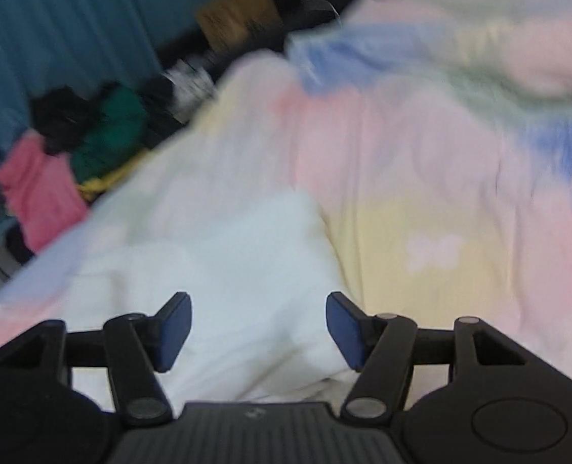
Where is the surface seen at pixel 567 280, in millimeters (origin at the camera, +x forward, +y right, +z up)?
(288, 275, -49)

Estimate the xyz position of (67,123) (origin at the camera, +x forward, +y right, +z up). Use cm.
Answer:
(112.5, -76.4, 38.2)

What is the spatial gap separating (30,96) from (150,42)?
23.26 inches

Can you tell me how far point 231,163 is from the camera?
0.538 metres

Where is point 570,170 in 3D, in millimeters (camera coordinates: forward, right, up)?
(355, 346, 70)

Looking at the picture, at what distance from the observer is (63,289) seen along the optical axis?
0.472 m

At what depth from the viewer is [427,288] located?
33.9 cm

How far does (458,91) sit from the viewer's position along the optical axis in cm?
49.9

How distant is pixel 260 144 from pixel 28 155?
1116 millimetres

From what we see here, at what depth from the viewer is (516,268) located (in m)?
0.318

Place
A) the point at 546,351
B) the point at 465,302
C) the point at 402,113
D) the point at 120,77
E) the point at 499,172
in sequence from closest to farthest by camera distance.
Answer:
the point at 546,351 → the point at 465,302 → the point at 499,172 → the point at 402,113 → the point at 120,77

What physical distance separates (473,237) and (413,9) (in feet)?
2.058

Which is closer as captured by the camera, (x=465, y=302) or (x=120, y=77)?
(x=465, y=302)

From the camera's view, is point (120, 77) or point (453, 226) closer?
point (453, 226)

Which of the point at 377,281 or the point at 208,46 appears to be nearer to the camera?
the point at 377,281

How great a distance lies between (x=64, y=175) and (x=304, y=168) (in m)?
0.965

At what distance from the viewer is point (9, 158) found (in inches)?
44.94

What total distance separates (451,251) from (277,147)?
0.940ft

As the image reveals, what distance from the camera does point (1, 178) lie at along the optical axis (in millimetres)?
1104

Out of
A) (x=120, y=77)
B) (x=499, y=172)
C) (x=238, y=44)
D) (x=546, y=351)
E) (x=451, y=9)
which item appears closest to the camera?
(x=546, y=351)

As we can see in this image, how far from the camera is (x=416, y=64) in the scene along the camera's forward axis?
1.915 ft

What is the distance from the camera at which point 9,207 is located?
3.675 feet

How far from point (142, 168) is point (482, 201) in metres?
0.537
